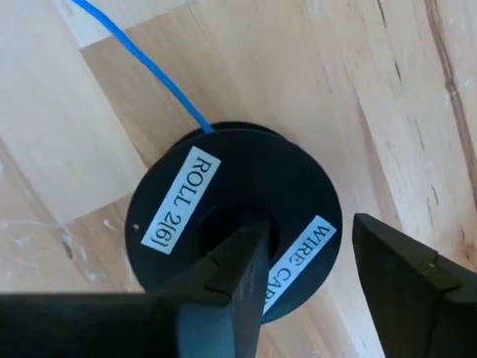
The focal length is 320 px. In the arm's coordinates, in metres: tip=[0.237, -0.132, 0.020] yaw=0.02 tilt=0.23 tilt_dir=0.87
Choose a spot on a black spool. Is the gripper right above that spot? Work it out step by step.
Black spool: at (234, 219)
Going straight down, the gripper lands at: (313, 230)
Gap right in the picture ≈ -0.027 m
Gap up in the picture ≈ 0.006 m
Picture right, in the arm's axes = (cos(yaw), sin(yaw)) = (cos(0.02), sin(0.02)) = (1.000, 0.020)
Picture up, in the arm's axes = (-sin(yaw), cos(yaw)) = (-0.020, 1.000)
Move = gap right × picture right + gap up × picture up = -0.027 × (1.000, 0.020) + 0.006 × (-0.020, 1.000) = (-0.027, 0.005) m
Target = tip + move = (0.237, -0.132) + (-0.027, 0.005) = (0.210, -0.127) m
Length of the move = √((-0.027)² + 0.005²) = 0.027 m
Lined up (within 0.02 m)? 0.027 ≥ 0.02, so no
